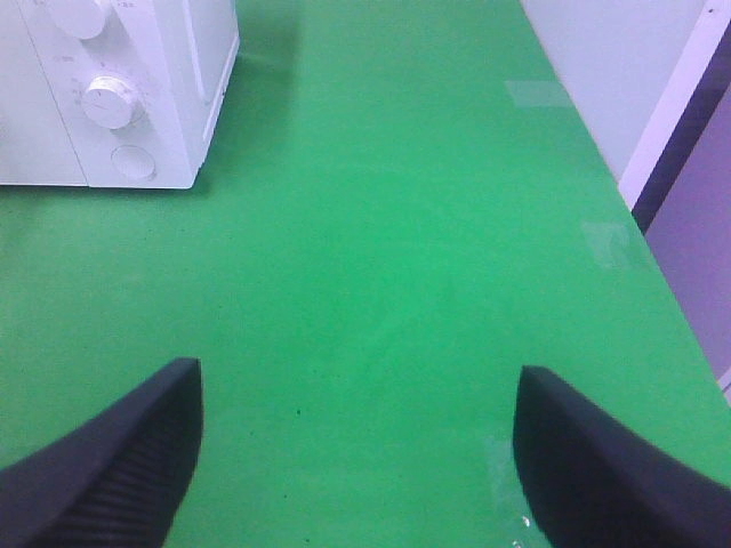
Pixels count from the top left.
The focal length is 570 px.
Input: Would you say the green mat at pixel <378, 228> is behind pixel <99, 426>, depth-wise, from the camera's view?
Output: yes
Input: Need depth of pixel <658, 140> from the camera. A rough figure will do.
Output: 53 cm
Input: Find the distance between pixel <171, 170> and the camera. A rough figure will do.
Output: 50 cm
